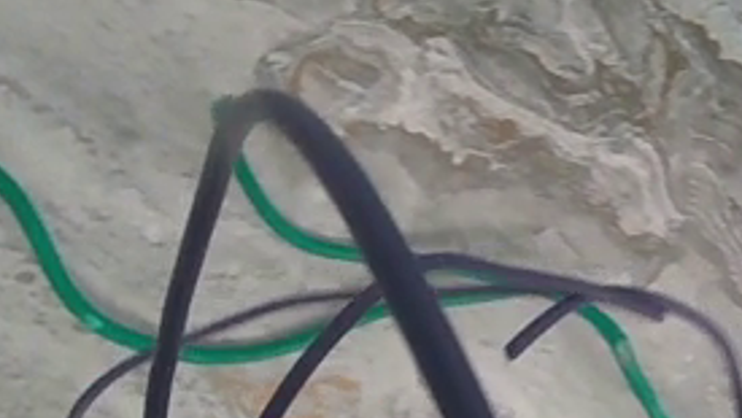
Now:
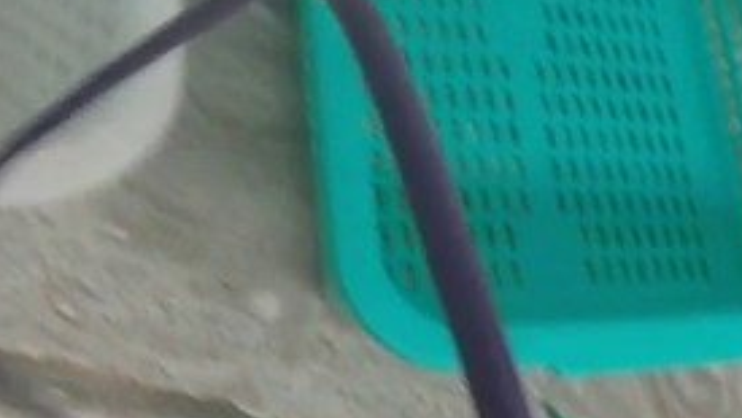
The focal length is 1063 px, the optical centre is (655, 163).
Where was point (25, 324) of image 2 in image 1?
out of view
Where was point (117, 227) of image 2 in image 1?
out of view
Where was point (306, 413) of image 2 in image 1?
out of view
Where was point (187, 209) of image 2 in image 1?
out of view
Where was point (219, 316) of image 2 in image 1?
out of view
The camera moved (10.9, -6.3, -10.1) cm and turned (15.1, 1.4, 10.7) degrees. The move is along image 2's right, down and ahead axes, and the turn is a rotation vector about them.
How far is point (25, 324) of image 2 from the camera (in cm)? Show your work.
Match in image 1: out of view, so can't triangulate
Depth ≈ 32.0 cm
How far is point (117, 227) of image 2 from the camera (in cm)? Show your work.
Match in image 1: out of view, so can't triangulate
Depth ≈ 34.5 cm
